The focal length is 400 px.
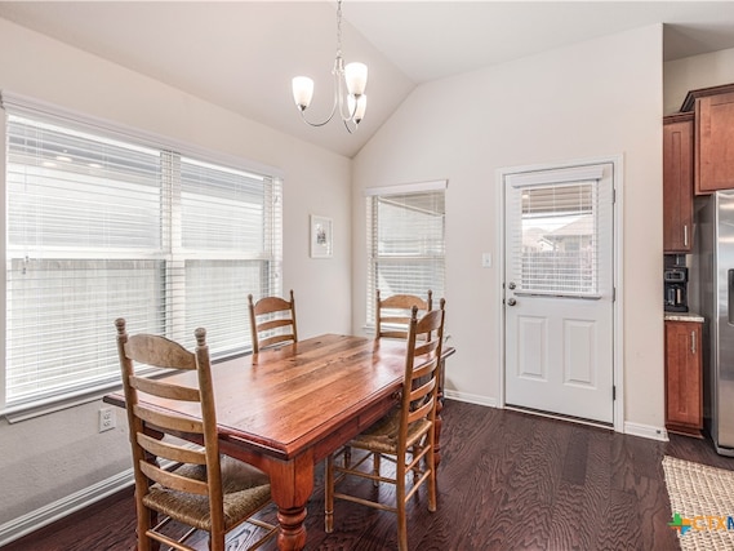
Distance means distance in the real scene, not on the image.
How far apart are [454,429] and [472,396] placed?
633 millimetres

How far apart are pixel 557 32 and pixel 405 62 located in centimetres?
119

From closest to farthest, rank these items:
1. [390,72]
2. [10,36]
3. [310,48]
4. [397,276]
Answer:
[10,36] < [310,48] < [390,72] < [397,276]

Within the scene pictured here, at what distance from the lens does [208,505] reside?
4.51ft

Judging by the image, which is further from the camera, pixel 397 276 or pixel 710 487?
pixel 397 276

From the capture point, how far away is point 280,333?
354 centimetres

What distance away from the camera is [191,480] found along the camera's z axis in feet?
4.30

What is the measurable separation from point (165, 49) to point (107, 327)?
5.41ft

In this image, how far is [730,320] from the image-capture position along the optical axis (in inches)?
103

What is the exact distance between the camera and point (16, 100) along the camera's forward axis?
187 cm

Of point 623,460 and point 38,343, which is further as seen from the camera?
point 623,460

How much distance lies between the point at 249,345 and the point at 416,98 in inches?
109

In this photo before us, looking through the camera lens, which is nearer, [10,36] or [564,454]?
[10,36]

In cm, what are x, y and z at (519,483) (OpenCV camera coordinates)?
(88, 121, 232)

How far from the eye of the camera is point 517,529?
1.92m

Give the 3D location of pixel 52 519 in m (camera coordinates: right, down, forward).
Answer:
(-1.56, 1.21, 1.97)

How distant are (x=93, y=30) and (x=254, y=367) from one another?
6.31 feet

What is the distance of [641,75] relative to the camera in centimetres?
292

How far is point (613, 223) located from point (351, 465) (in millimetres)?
2590

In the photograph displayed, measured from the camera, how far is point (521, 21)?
2864 mm

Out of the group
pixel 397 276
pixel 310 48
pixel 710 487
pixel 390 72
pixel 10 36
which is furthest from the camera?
pixel 397 276

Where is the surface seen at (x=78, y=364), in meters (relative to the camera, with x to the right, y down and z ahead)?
(-1.58, 0.49, 2.17)

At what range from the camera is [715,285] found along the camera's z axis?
2.69m
